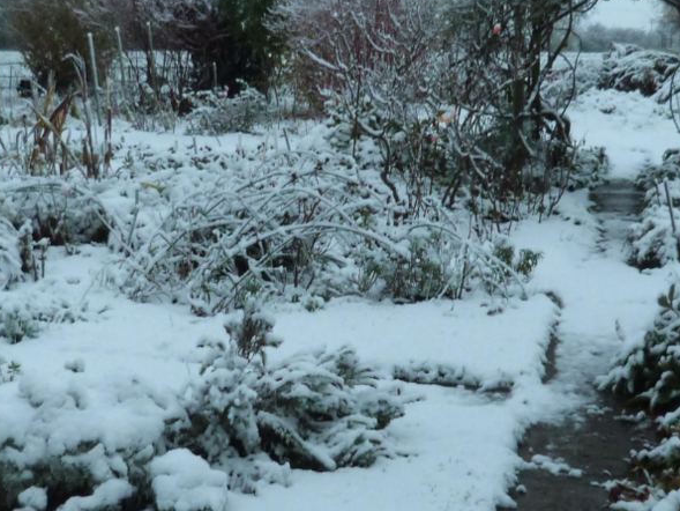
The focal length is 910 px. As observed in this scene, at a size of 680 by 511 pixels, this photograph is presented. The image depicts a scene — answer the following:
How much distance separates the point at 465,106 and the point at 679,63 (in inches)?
125

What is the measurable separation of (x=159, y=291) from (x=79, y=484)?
2.50 metres

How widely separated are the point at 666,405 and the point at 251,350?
69.0 inches

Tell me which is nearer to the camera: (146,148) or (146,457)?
(146,457)

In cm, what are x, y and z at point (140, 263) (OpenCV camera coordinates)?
(-114, 4, 520)

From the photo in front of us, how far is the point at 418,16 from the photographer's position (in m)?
9.07

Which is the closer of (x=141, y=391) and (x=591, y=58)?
(x=141, y=391)

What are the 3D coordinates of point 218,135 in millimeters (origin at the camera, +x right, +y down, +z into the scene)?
(-1511, -1488, 11344)

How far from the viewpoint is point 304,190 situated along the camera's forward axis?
5282 millimetres

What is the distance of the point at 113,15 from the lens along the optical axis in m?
15.6

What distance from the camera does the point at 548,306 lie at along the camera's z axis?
524 cm

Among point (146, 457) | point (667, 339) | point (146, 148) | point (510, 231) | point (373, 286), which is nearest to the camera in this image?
point (146, 457)

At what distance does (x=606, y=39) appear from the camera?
82.7 ft

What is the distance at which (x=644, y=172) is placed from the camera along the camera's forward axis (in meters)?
9.60

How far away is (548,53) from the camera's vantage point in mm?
8906

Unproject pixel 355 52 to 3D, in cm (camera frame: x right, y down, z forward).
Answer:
(16, -212, 955)

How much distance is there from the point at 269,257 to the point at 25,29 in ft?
41.4

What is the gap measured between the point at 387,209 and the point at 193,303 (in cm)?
152

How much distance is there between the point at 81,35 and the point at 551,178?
9.86 m

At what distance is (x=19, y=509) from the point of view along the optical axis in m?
2.68

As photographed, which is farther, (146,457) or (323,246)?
(323,246)

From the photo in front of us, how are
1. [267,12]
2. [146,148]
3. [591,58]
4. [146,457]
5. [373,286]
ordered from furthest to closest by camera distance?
[591,58] > [267,12] > [146,148] > [373,286] > [146,457]

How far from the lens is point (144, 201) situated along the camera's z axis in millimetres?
6441
